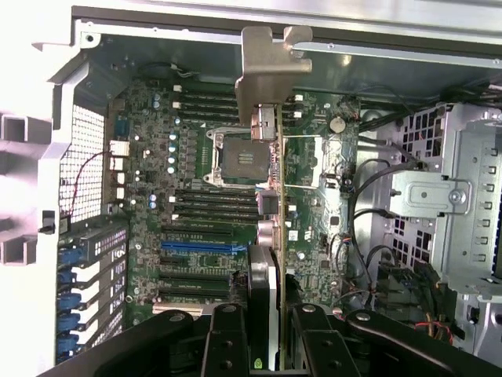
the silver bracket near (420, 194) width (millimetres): 48
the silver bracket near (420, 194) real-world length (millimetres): 84
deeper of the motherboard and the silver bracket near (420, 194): motherboard
